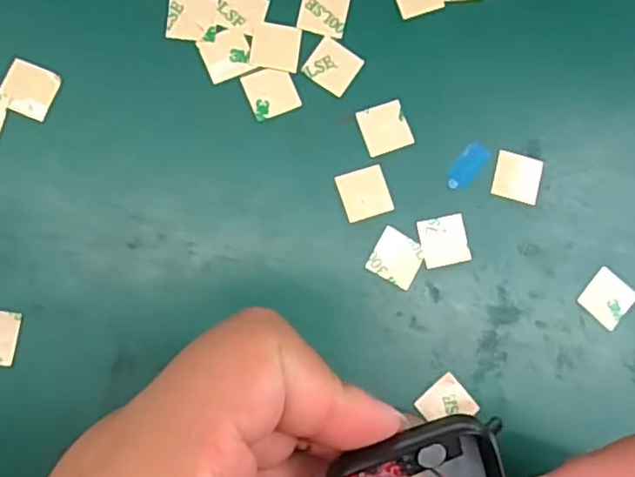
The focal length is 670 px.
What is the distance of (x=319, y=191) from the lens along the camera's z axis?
210mm

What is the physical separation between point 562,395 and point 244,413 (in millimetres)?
122

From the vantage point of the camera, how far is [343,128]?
8.40 inches

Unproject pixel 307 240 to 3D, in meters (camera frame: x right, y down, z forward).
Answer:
(-0.003, 0.001, 0.208)

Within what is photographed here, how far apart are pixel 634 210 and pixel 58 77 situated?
190 mm

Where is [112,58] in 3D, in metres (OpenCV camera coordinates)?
(-0.063, -0.056, 0.206)

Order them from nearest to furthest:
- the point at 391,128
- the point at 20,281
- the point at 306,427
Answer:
the point at 306,427 → the point at 20,281 → the point at 391,128

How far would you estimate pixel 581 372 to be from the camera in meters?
0.215

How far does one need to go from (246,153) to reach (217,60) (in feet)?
0.101

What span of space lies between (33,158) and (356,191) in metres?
0.098

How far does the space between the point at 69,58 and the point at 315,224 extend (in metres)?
0.091

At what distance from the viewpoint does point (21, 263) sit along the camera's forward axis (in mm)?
195

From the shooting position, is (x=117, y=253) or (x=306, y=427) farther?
(x=117, y=253)

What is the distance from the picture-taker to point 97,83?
0.671ft

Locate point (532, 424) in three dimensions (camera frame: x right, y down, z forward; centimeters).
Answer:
(6.8, 5.9, 21.0)

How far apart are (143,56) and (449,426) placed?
141 millimetres

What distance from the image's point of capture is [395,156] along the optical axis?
21.5 centimetres

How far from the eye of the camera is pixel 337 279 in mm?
207

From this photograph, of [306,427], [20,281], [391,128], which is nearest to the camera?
[306,427]

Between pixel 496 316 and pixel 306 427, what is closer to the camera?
pixel 306 427

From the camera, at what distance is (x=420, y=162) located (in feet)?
0.707

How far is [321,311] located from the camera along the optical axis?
0.673 ft

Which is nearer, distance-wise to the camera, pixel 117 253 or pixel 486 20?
pixel 117 253
